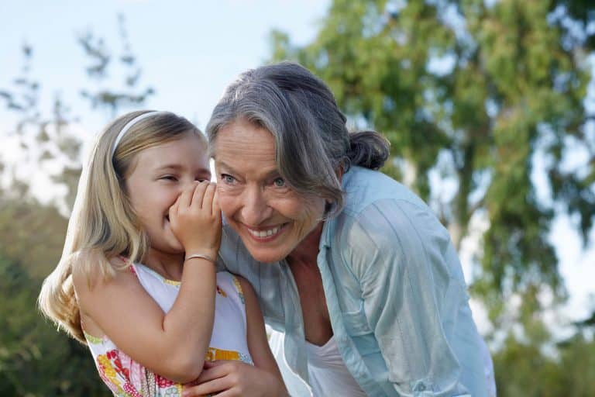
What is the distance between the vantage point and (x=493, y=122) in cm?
1584

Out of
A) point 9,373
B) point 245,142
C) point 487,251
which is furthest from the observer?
point 487,251

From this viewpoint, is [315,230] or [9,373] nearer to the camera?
[315,230]

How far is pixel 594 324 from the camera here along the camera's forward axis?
627 cm

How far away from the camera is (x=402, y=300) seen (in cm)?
278

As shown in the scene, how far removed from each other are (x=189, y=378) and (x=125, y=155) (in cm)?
80

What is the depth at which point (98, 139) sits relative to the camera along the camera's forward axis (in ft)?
9.89

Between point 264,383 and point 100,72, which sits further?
point 100,72

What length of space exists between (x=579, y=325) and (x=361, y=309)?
393 cm

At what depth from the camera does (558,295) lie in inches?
598

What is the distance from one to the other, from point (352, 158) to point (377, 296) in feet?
1.73

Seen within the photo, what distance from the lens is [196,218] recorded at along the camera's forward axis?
2.78m

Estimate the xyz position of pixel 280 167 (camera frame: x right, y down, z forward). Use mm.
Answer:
(-50, -92, 2562)

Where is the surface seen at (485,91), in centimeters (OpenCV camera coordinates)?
(346, -197, 1571)

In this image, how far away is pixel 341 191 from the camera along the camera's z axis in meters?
2.73

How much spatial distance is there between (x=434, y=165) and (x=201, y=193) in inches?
508

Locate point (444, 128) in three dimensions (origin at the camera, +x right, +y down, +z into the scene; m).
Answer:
(2.72, -1.30, 15.82)

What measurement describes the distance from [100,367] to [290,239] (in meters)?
0.75

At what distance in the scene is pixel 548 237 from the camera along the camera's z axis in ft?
50.4

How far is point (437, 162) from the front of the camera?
50.9ft

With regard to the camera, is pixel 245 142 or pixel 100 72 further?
pixel 100 72

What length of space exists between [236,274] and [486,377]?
3.31 feet

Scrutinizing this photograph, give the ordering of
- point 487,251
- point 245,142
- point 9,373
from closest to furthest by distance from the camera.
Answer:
point 245,142 → point 9,373 → point 487,251
